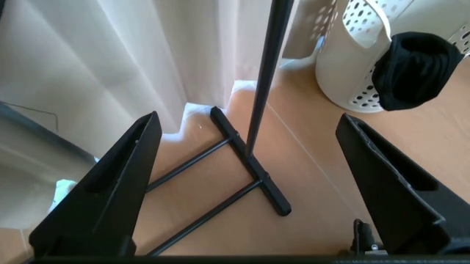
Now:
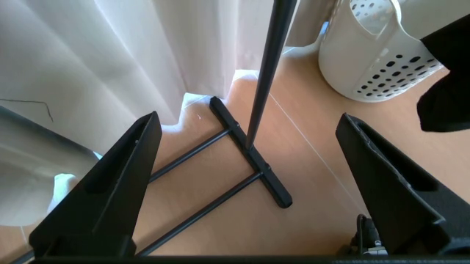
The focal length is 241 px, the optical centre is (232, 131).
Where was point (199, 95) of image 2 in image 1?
[200, 105]
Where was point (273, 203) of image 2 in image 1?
[272, 211]
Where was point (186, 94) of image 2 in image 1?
[187, 104]
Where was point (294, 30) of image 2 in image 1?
[291, 43]
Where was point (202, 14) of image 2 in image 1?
[204, 27]
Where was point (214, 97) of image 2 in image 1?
[215, 107]
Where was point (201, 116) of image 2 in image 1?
[202, 126]
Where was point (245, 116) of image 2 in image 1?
[244, 125]
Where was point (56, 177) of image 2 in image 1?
[58, 182]
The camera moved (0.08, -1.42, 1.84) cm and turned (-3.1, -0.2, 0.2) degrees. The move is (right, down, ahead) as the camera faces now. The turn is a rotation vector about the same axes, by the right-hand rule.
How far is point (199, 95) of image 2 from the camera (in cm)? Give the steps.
In image 1: (200, 105)
Lens distortion: small
Without the rotation = (200, 105) rotated by (3.1, 0.2, -0.2) degrees = (201, 92)
Shift in y = 92 - 95 = -3 px, too small to triangulate
Depth ≈ 80.9 cm
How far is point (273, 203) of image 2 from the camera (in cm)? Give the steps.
In image 1: (272, 211)
Lens distortion: small
Without the rotation = (272, 211) rotated by (3.1, 0.2, -0.2) degrees = (272, 197)
Shift in y = 197 - 203 = -6 px, too small to triangulate
Depth ≈ 70.0 cm
